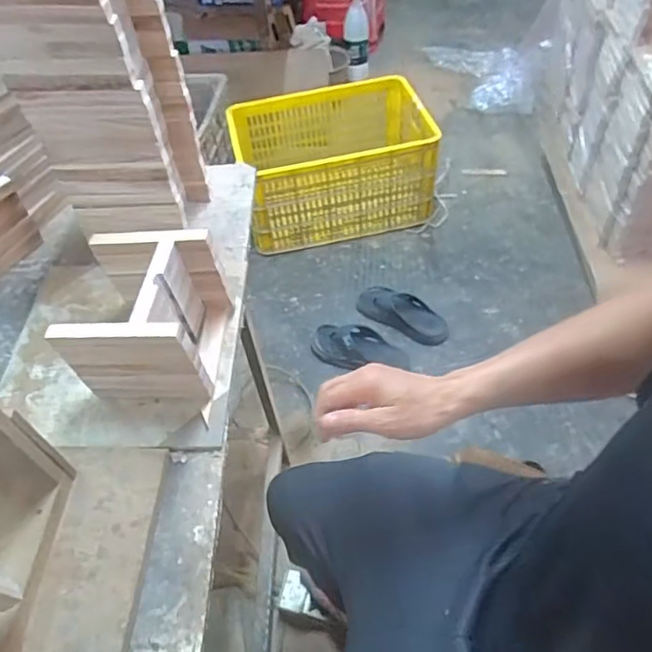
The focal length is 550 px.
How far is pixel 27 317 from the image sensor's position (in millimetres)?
782

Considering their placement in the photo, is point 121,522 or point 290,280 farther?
point 290,280

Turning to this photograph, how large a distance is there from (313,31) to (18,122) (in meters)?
1.60

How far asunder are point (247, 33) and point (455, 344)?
4.765 feet

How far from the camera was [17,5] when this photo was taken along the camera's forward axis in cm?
57.9

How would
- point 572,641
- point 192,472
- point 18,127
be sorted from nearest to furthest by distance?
point 572,641 → point 192,472 → point 18,127

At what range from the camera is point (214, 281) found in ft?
2.36

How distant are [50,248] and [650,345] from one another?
2.711 feet

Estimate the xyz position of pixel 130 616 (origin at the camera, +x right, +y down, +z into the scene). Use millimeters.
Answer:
(-186, 277, 504)

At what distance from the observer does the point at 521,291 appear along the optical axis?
1611mm

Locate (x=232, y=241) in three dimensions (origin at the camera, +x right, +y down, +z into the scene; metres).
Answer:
(-0.145, -0.129, 0.861)

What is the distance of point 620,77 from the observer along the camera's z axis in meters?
1.38

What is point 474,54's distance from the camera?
2453mm

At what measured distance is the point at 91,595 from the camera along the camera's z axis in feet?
1.68

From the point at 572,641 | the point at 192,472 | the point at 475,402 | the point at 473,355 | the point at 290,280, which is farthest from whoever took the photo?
the point at 290,280

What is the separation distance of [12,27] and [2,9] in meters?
0.02

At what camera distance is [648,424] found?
308 millimetres

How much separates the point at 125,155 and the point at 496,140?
1.68 metres

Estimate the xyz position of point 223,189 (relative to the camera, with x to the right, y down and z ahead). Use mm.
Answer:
(-173, -227, 938)

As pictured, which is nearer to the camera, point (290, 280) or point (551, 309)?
point (551, 309)

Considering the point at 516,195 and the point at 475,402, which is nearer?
the point at 475,402

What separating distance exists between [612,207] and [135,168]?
1.21 metres

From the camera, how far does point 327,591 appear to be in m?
0.91
